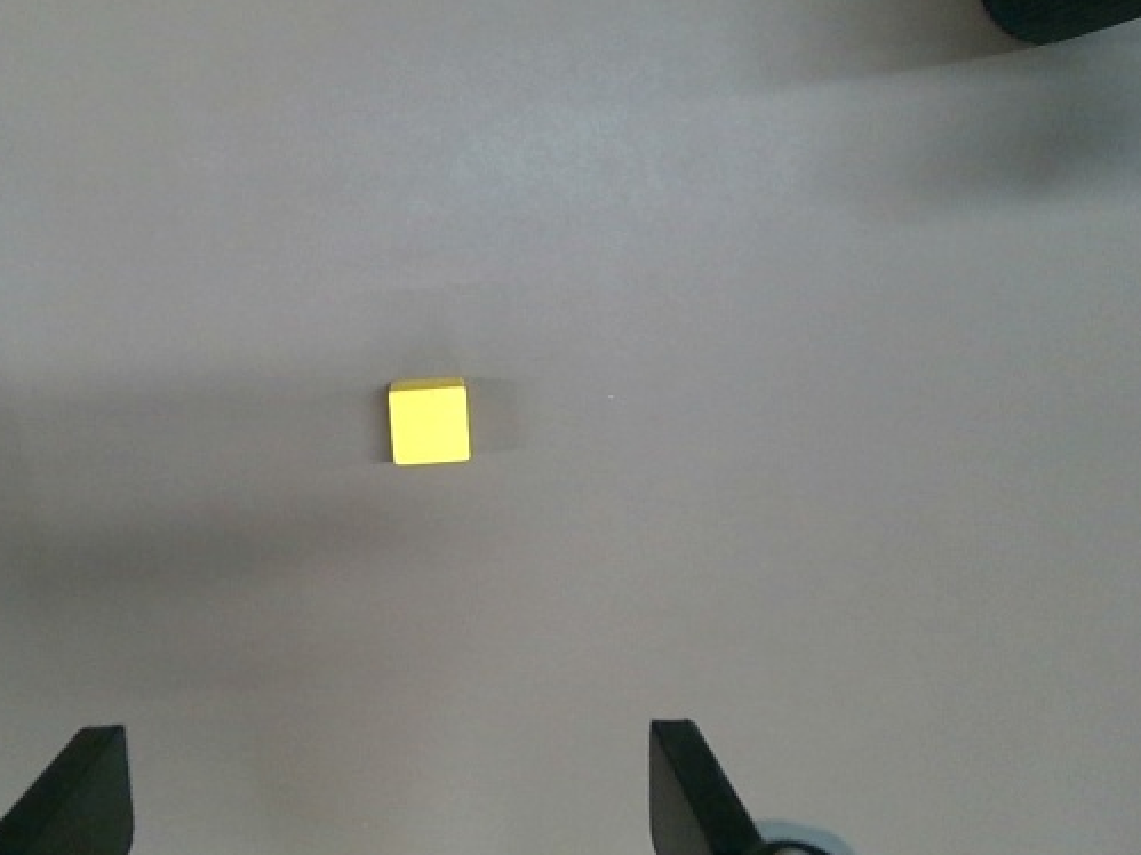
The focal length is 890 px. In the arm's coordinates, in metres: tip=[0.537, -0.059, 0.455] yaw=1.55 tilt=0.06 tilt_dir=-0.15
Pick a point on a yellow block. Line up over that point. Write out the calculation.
Yellow block: pixel (426, 408)
Going straight down, the gripper lands at: (430, 401)
Gap right in the image: about -0.003 m
Gap up in the image: about -0.004 m
Image right, in the arm's axes = (cos(yaw), sin(yaw)) = (cos(1.55), sin(1.55)) = (0.021, 1.000)
Image up, in the arm's axes = (-sin(yaw), cos(yaw)) = (-1.000, 0.021)
Move = gap right * image right + gap up * image up = -0.003 * (0.021, 1.000) + (-0.004) * (-1.000, 0.021) = (0.004, -0.003) m
Target = tip + move = (0.537, -0.059) + (0.004, -0.003) = (0.541, -0.062) m
Distance to move = sqrt(0.004^2 + (-0.003)^2) = 0.005 m
Already lined up (within 0.02 m)? 0.005 < 0.02, so yes
